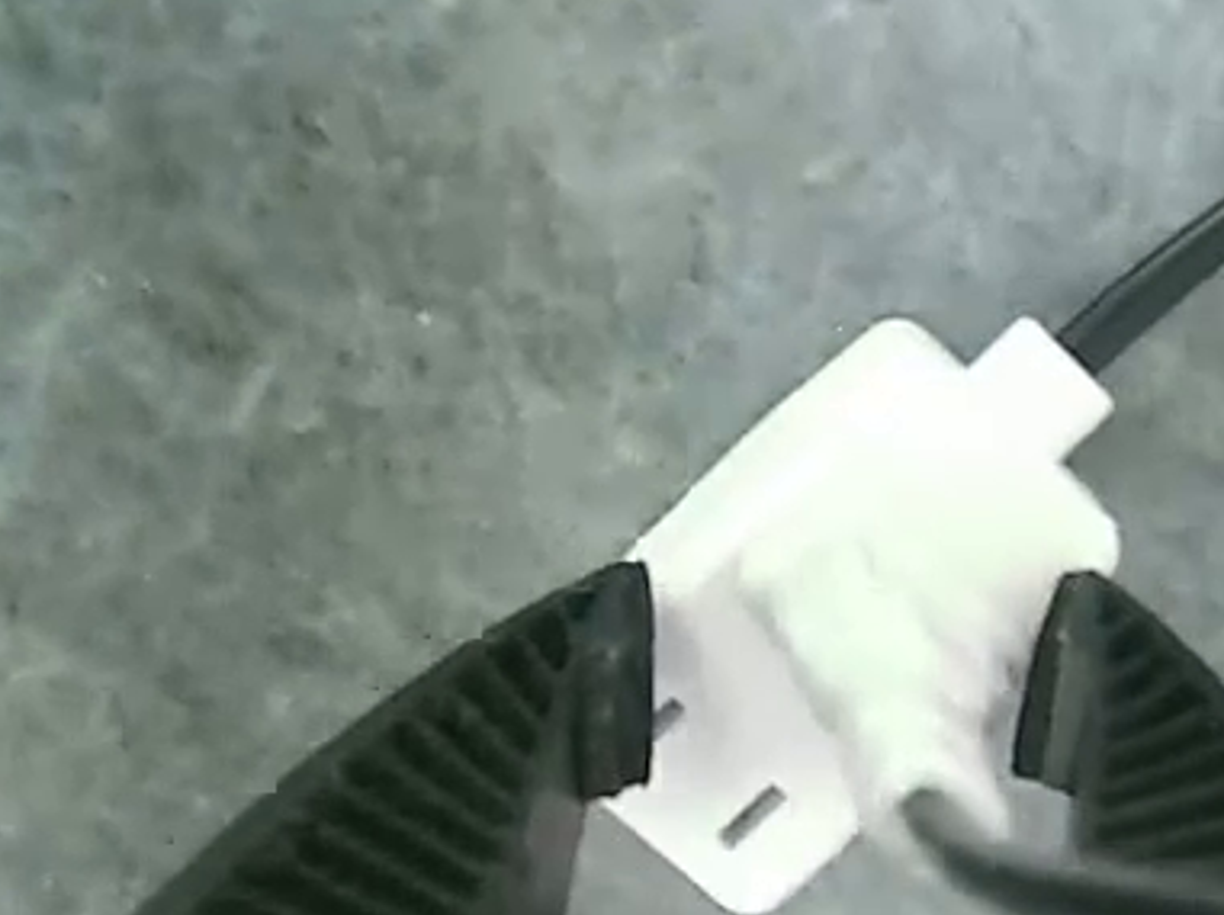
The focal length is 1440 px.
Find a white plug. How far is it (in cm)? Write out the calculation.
Pixel: (856, 576)
Opposite edges: (656, 847), (1106, 398)
Span in pixels = √((1106 − 656)² + (847 − 398)²) = 636 px
True span ≈ 5.7 cm
Depth = focal length × true span ÷ span in pixels = 1440 × 5.7 ÷ 636 = 12.9 cm
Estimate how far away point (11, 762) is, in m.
0.148
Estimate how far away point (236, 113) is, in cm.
13.0
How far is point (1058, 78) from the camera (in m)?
0.127
